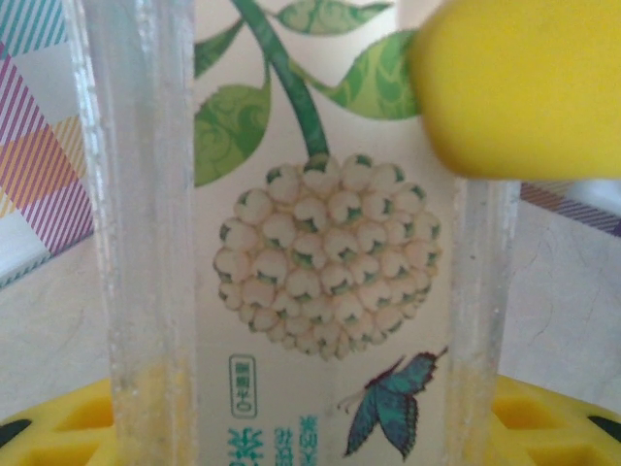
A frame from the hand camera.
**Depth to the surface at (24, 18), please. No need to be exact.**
0.44 metres

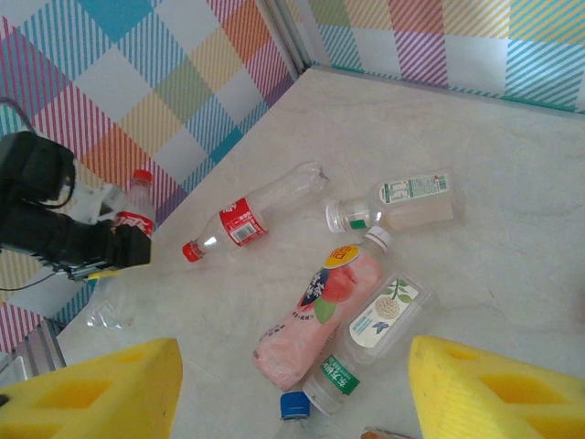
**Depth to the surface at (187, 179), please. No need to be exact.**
0.74 metres

